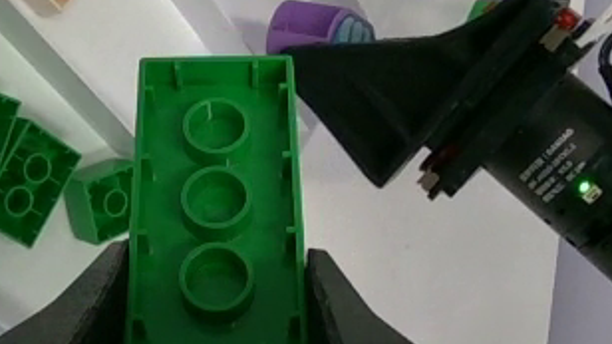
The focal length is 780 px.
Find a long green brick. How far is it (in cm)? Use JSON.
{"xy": [219, 239], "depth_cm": 14.0}
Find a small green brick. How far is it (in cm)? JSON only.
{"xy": [10, 199], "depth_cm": 33.4}
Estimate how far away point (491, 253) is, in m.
0.698
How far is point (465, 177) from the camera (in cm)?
33.3
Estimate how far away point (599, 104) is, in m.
0.321
